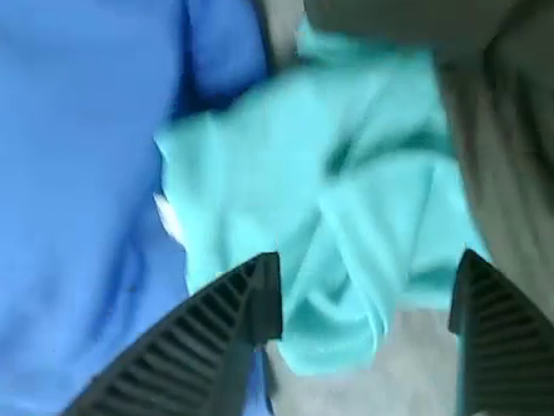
Looking at this photo, what's the depth of the blue shirt located at (x=54, y=173)? In mm, please. A rough figure will do.
Answer:
Estimated at 231 mm.
Looking at this photo, what's the depth of the surface at (x=28, y=152)? In mm, please. A rough figure will do.
Answer:
Estimated at 229 mm.
Looking at this photo, what's the depth of the surface at (x=186, y=181)? In mm, please. A rough figure will do.
Answer:
Estimated at 212 mm.
Looking at this photo, what's the depth of the surface at (x=79, y=244)? In mm, please. A rough figure will do.
Answer:
Estimated at 241 mm.
Looking at this photo, what's the depth of the surface at (x=18, y=384)? In mm, please. A rough figure will do.
Answer:
Estimated at 275 mm.
Looking at this photo, what's the depth of the surface at (x=345, y=384)? In mm, please. A rough figure will do.
Answer:
Estimated at 275 mm.
